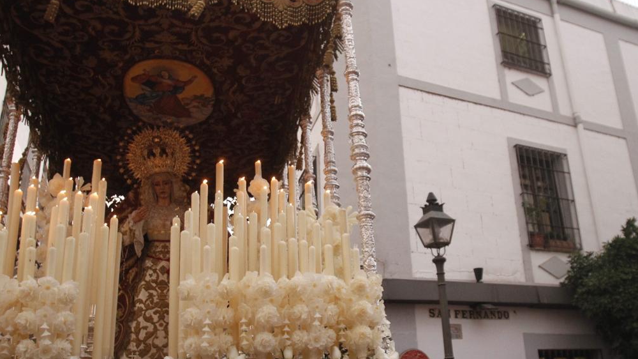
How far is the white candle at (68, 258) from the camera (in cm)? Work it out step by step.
Opposite edges: (71, 236), (67, 280)
True size: about 21.6 cm
Apparent size = sqrt((71 - 67)^2 + (280 - 236)^2) = 44 px
Focal length: about 610 px
Distance = focal length * true size / apparent size = 610 * 21.6 / 44 = 299.5 cm
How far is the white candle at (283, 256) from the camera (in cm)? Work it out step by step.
Opposite edges: (283, 240), (283, 277)
True size: about 19.2 cm
Apparent size = 277 - 240 = 37 px
Distance = focal length * true size / apparent size = 610 * 19.2 / 37 = 316.5 cm
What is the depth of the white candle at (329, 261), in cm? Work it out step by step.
Opposite edges: (328, 244), (328, 274)
True size: about 16.7 cm
Apparent size = 274 - 244 = 30 px
Distance = focal length * true size / apparent size = 610 * 16.7 / 30 = 339.6 cm
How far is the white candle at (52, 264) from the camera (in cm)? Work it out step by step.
Opposite edges: (51, 246), (51, 277)
True size: about 14.4 cm
Apparent size = 277 - 246 = 31 px
Distance = focal length * true size / apparent size = 610 * 14.4 / 31 = 283.4 cm
